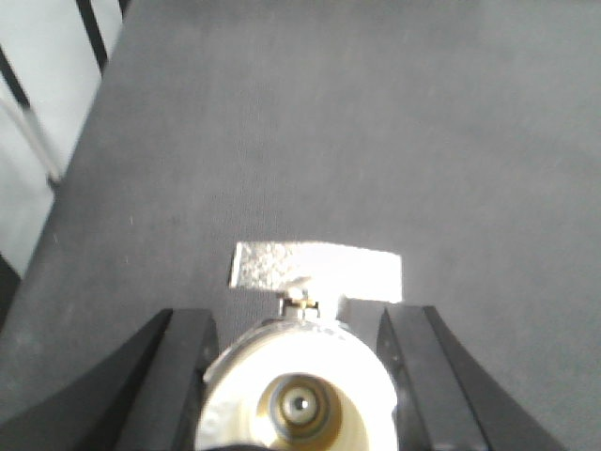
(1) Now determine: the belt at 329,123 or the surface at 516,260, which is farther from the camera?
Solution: The belt at 329,123.
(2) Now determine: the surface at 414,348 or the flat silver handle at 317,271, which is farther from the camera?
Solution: The flat silver handle at 317,271.
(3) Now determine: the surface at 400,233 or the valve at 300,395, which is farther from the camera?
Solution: The surface at 400,233.
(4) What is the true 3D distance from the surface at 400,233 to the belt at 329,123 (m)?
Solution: Approximately 0.169 meters.
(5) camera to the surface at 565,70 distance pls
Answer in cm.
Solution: Approximately 62.3 centimeters.
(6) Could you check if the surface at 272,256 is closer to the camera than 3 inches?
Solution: No.
